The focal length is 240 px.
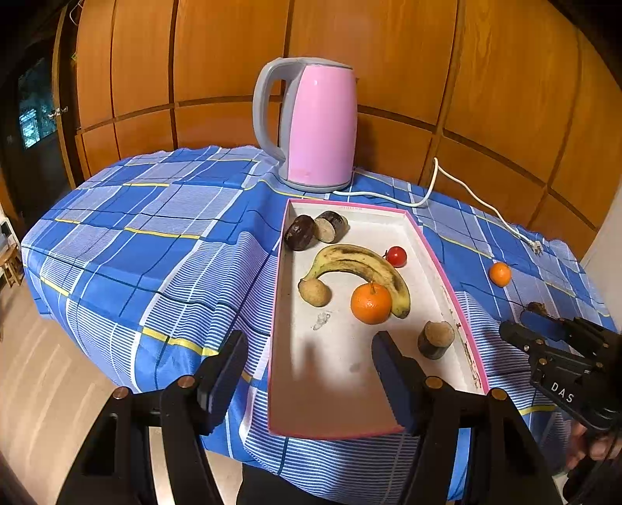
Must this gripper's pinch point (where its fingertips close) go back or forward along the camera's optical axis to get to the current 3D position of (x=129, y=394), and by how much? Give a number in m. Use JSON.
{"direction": "back", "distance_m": 0.071}

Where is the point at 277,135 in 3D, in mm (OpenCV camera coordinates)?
(-82, -348, 541)

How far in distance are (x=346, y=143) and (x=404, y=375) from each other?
1.290 feet

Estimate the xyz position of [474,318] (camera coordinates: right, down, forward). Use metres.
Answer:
(0.189, 0.054, 0.222)

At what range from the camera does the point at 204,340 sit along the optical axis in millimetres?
195

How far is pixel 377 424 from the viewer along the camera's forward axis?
0.513ft

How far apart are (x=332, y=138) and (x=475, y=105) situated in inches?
15.07

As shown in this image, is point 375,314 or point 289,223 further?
point 289,223

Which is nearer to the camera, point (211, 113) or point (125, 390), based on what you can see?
point (125, 390)

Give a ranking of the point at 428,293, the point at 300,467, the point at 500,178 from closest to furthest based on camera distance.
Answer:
the point at 300,467 → the point at 428,293 → the point at 500,178

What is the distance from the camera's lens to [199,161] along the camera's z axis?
0.53 meters

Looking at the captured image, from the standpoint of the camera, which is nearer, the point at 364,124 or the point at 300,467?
the point at 300,467

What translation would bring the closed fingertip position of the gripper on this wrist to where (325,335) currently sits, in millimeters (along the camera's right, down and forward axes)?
(15, 25, 83)

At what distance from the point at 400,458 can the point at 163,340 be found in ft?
0.78

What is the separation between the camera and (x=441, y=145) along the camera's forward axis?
45.3cm

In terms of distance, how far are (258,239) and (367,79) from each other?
0.45m

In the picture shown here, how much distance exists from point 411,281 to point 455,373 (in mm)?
125

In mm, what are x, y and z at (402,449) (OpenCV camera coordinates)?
(77, 146, 144)

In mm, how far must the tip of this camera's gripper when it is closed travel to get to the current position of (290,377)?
75

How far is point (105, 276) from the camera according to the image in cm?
23.1

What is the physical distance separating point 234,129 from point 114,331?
1.959 feet

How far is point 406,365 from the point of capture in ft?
0.28

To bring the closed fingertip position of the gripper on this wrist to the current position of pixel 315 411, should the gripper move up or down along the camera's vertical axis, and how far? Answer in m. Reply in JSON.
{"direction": "down", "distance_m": 0.074}

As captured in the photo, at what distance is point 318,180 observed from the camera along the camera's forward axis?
400 mm

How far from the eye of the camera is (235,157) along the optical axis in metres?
0.53

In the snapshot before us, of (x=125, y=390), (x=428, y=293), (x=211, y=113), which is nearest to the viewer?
(x=125, y=390)

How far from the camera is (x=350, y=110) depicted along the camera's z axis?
0.33 m
